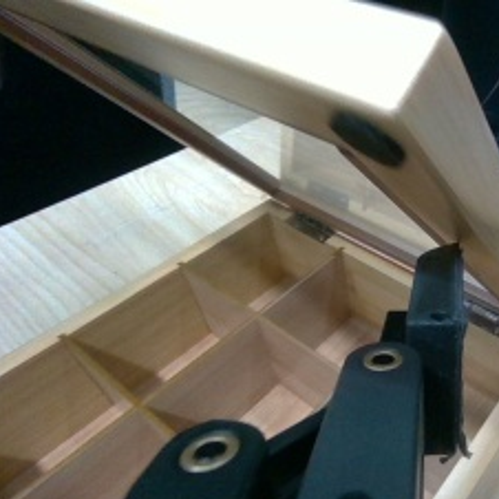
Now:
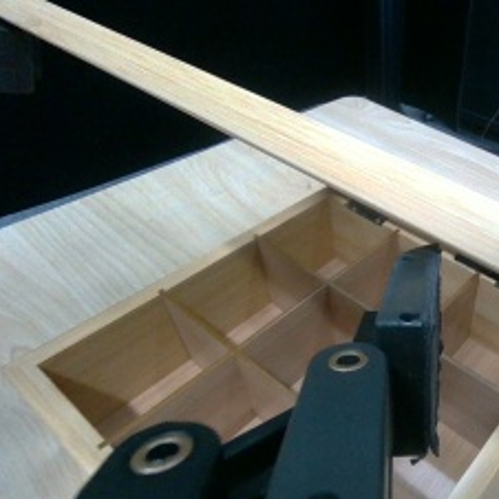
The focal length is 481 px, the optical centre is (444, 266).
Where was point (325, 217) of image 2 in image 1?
[268, 233]
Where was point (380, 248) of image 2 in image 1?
[323, 269]
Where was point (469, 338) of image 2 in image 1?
hidden
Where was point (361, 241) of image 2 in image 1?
[307, 260]
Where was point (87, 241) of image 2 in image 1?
[14, 271]
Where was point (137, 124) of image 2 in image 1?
[107, 133]
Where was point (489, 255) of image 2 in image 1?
moved
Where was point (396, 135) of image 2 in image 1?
hidden
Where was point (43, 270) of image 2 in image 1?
out of view
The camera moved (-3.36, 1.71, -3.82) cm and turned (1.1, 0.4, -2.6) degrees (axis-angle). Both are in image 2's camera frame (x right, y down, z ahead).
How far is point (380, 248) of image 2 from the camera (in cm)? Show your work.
Same point in image 1: (323, 269)
Lens distortion: small
Without the rotation = (323, 269) rotated by (-1.1, -0.4, 2.6) degrees = (319, 273)
Parallax in x = 319 - 380 = -61 px
Pixels from centre = 319 - 444 = -125 px
Depth = (focal length * move right - pixels from centre * move ahead) / parallax = (481 * (-3.36) - (-125) * (-3.82)) / (-61) = (-1616.16 - 477.5) / (-61) = -2093.66 / (-61) = 34.3 cm
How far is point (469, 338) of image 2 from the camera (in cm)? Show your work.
Same point in image 1: hidden, so can't triangulate
Depth by eye ~ 35.6 cm
